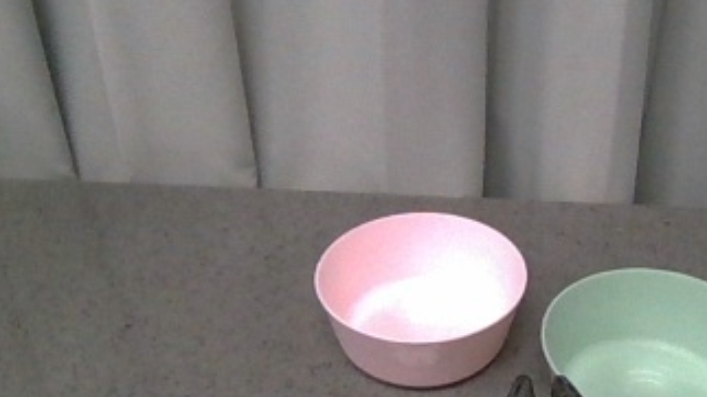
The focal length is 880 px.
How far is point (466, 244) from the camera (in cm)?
54.9
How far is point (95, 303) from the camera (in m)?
0.549
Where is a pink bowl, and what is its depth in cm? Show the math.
Position in the image: (418, 290)
Edge pixels: (319, 300), (519, 300)
Span in pixels = 519 − 319 = 200 px
Actual span ≈ 11.4 cm
Depth = focal length × actual span ÷ span in pixels = 880 × 11.4 ÷ 200 = 50.2 cm
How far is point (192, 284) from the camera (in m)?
0.566
